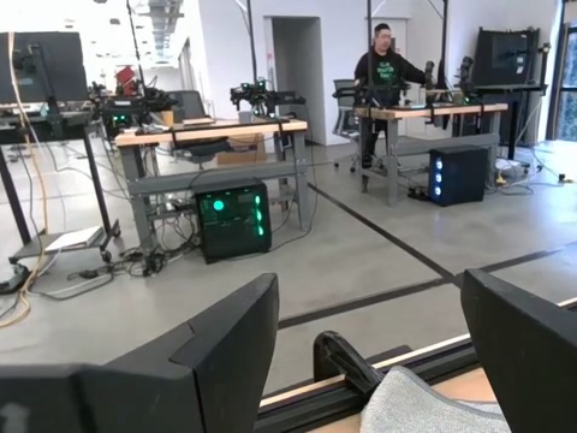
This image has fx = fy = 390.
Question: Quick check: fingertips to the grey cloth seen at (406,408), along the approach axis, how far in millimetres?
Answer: 124 millimeters or so.

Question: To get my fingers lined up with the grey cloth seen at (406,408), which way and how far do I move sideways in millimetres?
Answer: About 44 millimeters to the right, I think.

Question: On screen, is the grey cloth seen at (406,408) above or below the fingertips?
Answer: In the 2D image, the grey cloth seen at (406,408) is below the fingertips.

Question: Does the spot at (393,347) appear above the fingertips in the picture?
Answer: No.

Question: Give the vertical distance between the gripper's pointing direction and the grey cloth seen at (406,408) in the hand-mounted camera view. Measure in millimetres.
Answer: Around 171 millimeters down, I think.

